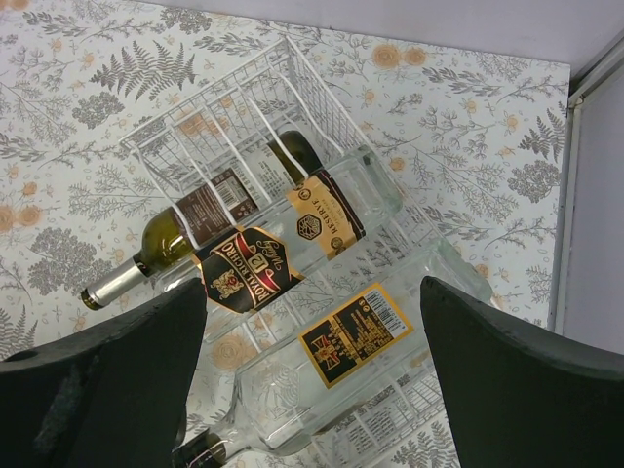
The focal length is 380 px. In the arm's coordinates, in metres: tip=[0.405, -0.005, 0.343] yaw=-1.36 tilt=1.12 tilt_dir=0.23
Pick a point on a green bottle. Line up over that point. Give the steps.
Green bottle: pixel (171, 234)
Where the gripper would land: (322, 311)
Offset right in the image ≈ -0.154 m
Offset up in the image ≈ 0.082 m
Image right, in the arm's axes = (cos(yaw), sin(yaw)) = (cos(-1.36), sin(-1.36)) = (0.209, -0.978)
Image up, in the arm's axes = (-sin(yaw), cos(yaw)) = (0.978, 0.209)
Move = offset right * image right + offset up * image up = -0.154 * (0.209, -0.978) + 0.082 * (0.978, 0.209) = (0.048, 0.168) m
New position = tip + move = (0.405, -0.005) + (0.048, 0.168) = (0.453, 0.163) m
Length of the move = sqrt(0.048^2 + 0.168^2) = 0.175 m
Lined up before moving (within 0.02 m)? 0.175 >= 0.02, so no
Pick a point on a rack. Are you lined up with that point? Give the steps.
Rack: pixel (185, 146)
Where the gripper would land: (322, 311)
Offset right in the image ≈ -0.191 m
Offset up in the image ≈ 0.235 m
Image right, in the arm's axes = (cos(yaw), sin(yaw)) = (cos(-1.36), sin(-1.36)) = (0.209, -0.978)
Image up, in the arm's axes = (-sin(yaw), cos(yaw)) = (0.978, 0.209)
Move = offset right * image right + offset up * image up = -0.191 * (0.209, -0.978) + 0.235 * (0.978, 0.209) = (0.190, 0.236) m
New position = tip + move = (0.405, -0.005) + (0.190, 0.236) = (0.595, 0.231) m
Length of the move = sqrt(0.190^2 + 0.236^2) = 0.303 m
Lined up (within 0.02 m)? 0.303 >= 0.02, so no
